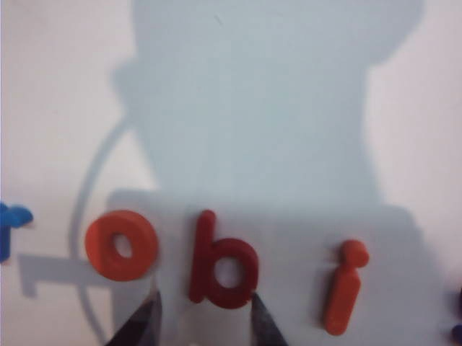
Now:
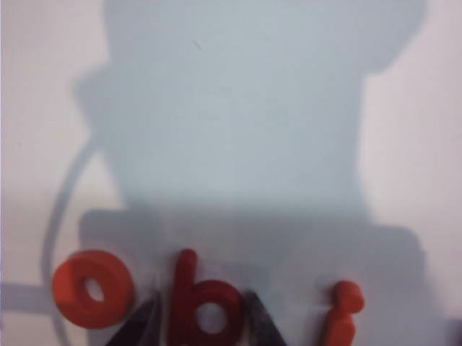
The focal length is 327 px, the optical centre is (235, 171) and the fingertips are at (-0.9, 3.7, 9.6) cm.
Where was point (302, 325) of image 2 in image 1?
[312, 279]
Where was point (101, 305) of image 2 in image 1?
[129, 260]
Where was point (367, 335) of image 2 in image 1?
[372, 288]
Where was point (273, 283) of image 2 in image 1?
[285, 242]
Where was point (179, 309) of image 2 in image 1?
[199, 263]
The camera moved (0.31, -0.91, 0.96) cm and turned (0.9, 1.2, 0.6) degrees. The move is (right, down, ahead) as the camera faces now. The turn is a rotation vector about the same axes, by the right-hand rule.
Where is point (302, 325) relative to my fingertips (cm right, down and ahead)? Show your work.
Match in image 1: (312, 279)
Lens distortion: small
Without the rotation = (312, 279) rotated by (-0.9, -1.2, -0.6) degrees = (306, 283)
Disparity in y = 283 - 325 = -42 px
Pixels from centre = 283 - 171 = 112 px
Depth = (focal length * move down - pixels from centre * move ahead) / disparity = (327 * (-0.91) - 112 * 0.96) / (-42) = (-297.57 - 107.52) / (-42) = -405.09 / (-42) = 9.6 cm
Right of the camera = (x - centre x) * depth / focal length = (302 - 235) * 9.6 / 327 = 2.0 cm
Down from the camera = (y - centre y) * depth / focal length = (325 - 171) * 9.6 / 327 = 4.5 cm
From the fingertips = (right, down, depth) - fingertips = (2.0, 4.5, 9.6) - (-0.9, 3.7, 9.6) = (2.9, 0.8, 0.0) cm
If I closed now, would that point be between the fingertips? maybe
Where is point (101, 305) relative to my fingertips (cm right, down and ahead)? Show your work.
Match in image 1: (129, 260)
Lens distortion: small
Without the rotation = (129, 260) rotated by (-0.9, -1.2, -0.6) degrees = (122, 267)
Disparity in y = 267 - 305 = -38 px
Pixels from centre = 267 - 171 = 96 px
Depth = (focal length * move down - pixels from centre * move ahead) / disparity = (327 * (-0.91) - 96 * 0.96) / (-38) = (-297.57 - 92.16) / (-38) = -389.73 / (-38) = 10.3 cm
Right of the camera = (x - centre x) * depth / focal length = (101 - 235) * 10.3 / 327 = -4.2 cm
Down from the camera = (y - centre y) * depth / focal length = (305 - 171) * 10.3 / 327 = 4.2 cm
From the fingertips = (right, down, depth) - fingertips = (-4.2, 4.2, 10.3) - (-0.9, 3.7, 9.6) = (-3.3, 0.5, 0.7) cm
If I closed now, would that point be between the fingertips? maybe
